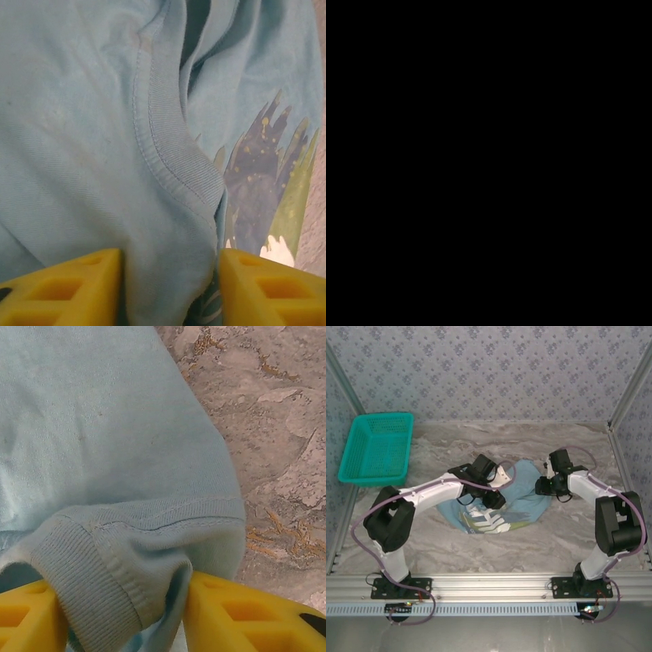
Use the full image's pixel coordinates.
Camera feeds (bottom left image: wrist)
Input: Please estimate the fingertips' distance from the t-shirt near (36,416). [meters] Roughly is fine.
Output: 0.09 m
